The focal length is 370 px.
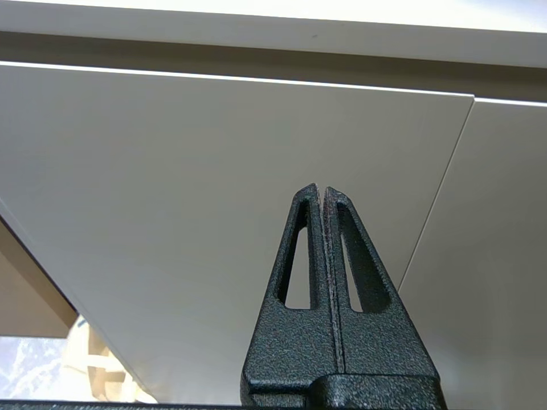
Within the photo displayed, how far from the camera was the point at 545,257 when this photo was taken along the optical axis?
0.40 metres

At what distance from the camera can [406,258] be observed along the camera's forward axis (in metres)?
0.44

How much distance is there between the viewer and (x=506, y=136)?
306 millimetres

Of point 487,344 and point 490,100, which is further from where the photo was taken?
point 487,344

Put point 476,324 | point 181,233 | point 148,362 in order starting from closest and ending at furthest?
1. point 181,233
2. point 476,324
3. point 148,362

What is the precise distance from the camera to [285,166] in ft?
1.19

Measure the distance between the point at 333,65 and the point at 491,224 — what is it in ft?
0.78

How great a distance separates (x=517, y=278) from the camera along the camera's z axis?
43.3 cm

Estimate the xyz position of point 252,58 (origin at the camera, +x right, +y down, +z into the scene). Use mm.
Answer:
(-17, -117, 299)

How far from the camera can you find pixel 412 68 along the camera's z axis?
0.947 feet

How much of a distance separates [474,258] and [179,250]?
344mm

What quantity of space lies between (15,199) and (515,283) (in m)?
0.59

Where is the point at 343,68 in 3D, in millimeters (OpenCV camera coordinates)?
(57, -110, 299)

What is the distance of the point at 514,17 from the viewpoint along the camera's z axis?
262mm

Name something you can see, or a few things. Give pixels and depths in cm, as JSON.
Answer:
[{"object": "white cabinet doors", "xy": [211, 199], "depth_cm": 37.7}]

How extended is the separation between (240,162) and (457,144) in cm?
19.8

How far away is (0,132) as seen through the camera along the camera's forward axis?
0.36m

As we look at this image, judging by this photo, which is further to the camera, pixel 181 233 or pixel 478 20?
pixel 181 233
